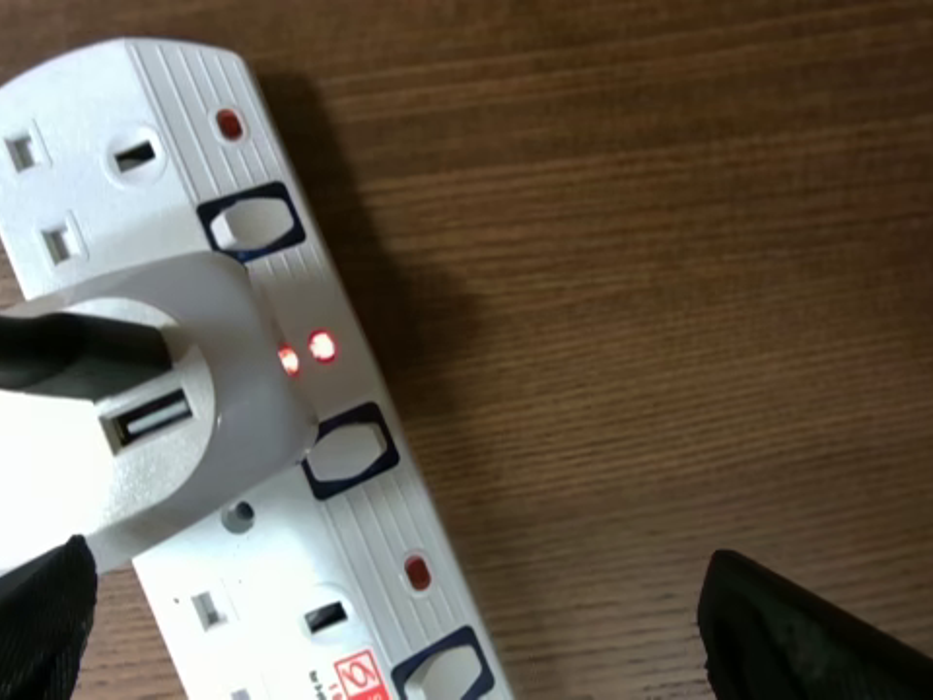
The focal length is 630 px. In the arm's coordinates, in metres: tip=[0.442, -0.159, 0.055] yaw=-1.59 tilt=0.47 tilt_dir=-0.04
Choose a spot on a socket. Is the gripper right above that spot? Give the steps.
Socket: at (368, 508)
Spot straight below the gripper: (396, 513)
Error right in the picture ≈ -0.006 m
Error up in the picture ≈ 0.001 m
Picture right, in the arm's axes = (cos(yaw), sin(yaw)) = (cos(-1.59), sin(-1.59)) = (-0.019, -1.000)
Picture up, in the arm's axes = (-sin(yaw), cos(yaw)) = (1.000, -0.019)
Move = error right × picture right + error up × picture up = -0.006 × (-0.019, -1.000) + 0.001 × (1.000, -0.019) = (0.001, 0.006) m
Target = tip + move = (0.442, -0.159) + (0.001, 0.006) = (0.443, -0.153) m
Distance to move = √(0.001² + 0.006²) = 0.006 m
Lined up (within 0.02 m)? 0.006 < 0.02, so yes
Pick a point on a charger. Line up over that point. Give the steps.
Charger: at (76, 417)
Spot straight below the gripper: (396, 513)
Error right in the picture ≈ -0.052 m
Error up in the picture ≈ 0.024 m
Picture right, in the arm's axes = (cos(yaw), sin(yaw)) = (cos(-1.59), sin(-1.59)) = (-0.019, -1.000)
Picture up, in the arm's axes = (-sin(yaw), cos(yaw)) = (1.000, -0.019)
Move = error right × picture right + error up × picture up = -0.052 × (-0.019, -1.000) + 0.024 × (1.000, -0.019) = (0.025, 0.052) m
Target = tip + move = (0.442, -0.159) + (0.025, 0.052) = (0.467, -0.107) m
Distance to move = √(0.025² + 0.052²) = 0.058 m
Lined up before moving (within 0.02 m)? 0.058 ≥ 0.02, so no
